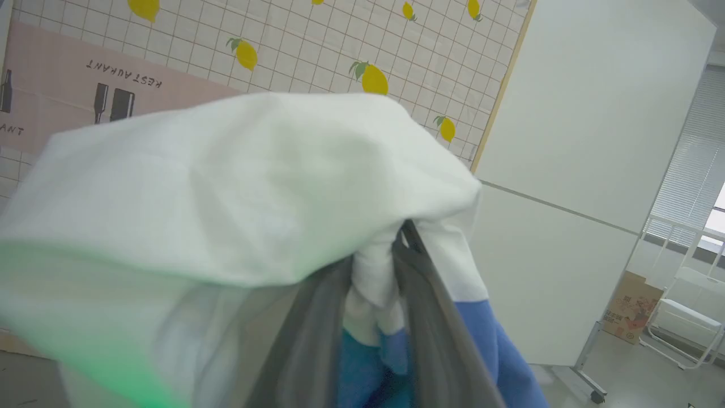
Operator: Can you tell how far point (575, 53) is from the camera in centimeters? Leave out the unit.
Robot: 98.7
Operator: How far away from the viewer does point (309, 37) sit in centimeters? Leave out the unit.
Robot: 75.9
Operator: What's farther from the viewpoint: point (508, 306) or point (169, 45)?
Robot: point (508, 306)
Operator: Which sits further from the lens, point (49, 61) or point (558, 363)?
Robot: point (558, 363)
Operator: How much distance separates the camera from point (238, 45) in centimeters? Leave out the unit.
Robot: 72.5
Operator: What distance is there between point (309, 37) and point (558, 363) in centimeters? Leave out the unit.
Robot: 180.0
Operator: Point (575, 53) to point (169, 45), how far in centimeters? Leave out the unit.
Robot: 130.2
